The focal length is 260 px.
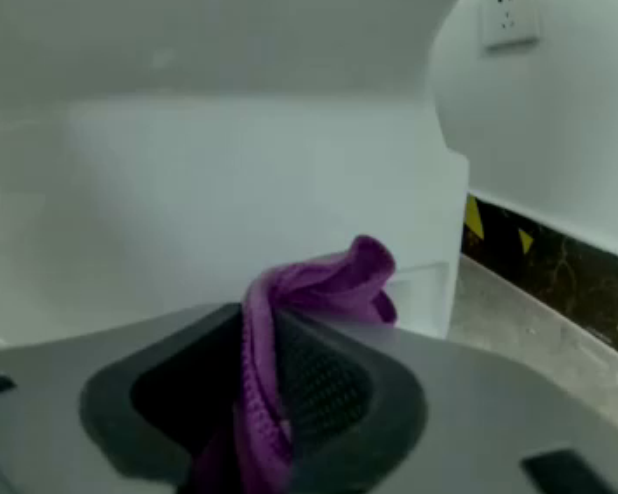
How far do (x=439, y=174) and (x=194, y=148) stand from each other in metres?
0.17

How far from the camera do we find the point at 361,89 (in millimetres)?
148

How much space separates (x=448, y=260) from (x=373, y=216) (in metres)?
0.08

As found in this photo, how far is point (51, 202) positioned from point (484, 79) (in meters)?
0.53

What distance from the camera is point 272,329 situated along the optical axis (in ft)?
0.36

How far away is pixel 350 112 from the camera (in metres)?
0.15

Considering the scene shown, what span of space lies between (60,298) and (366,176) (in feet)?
0.81

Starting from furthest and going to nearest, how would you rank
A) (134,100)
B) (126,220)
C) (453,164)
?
(453,164), (126,220), (134,100)

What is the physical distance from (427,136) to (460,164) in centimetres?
4.0

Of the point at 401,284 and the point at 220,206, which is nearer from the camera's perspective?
the point at 220,206

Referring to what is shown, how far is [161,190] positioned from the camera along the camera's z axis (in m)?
0.14

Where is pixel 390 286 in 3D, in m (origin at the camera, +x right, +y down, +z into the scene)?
(0.065, 0.032, 0.216)

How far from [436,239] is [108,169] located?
0.24m

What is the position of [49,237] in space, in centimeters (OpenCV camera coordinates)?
(-18.1, 0.6, 13.5)

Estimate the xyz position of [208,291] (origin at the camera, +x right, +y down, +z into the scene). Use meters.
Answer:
(-0.068, 0.033, 0.178)

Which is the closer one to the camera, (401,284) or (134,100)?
(134,100)

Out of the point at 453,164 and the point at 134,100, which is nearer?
the point at 134,100

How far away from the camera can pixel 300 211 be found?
0.17 m

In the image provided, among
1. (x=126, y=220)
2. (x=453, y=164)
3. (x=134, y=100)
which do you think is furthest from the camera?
(x=453, y=164)

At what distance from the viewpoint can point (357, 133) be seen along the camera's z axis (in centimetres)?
15.9

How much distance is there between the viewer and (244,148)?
14.6 centimetres

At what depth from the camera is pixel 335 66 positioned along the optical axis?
13.8 centimetres

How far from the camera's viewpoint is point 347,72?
14.1 cm
